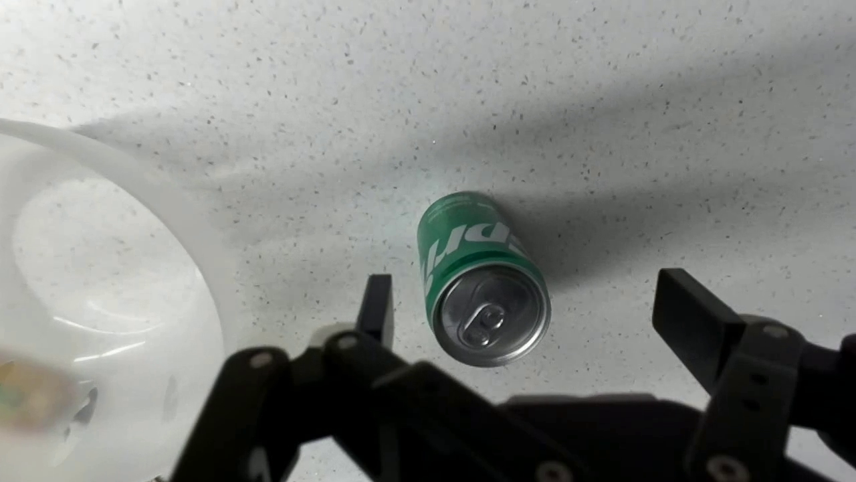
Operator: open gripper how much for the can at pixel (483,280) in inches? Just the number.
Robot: 2.1
